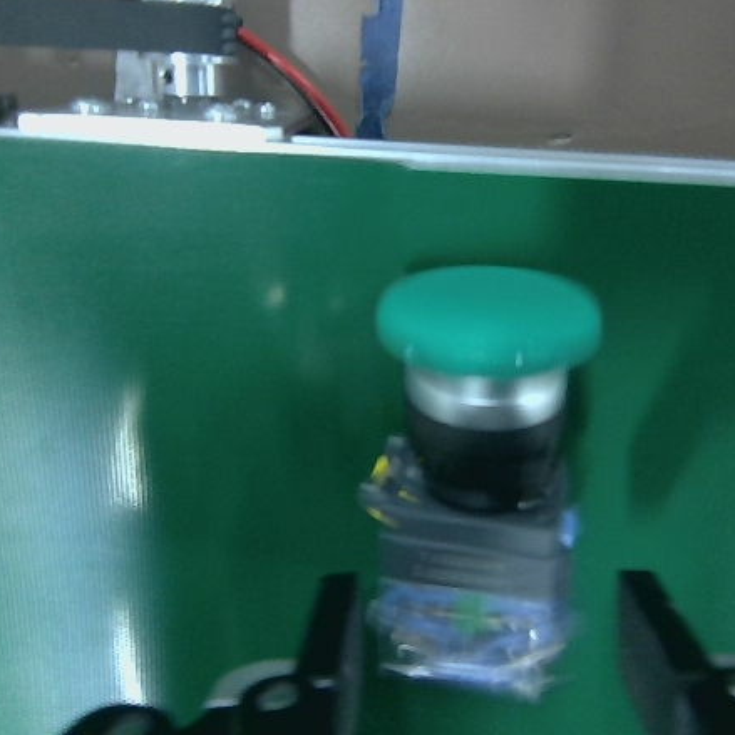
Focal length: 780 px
* **tool-frame planar TCP move to the green button at column 484, row 417:** 0 centimetres to the left, 4 centimetres up.
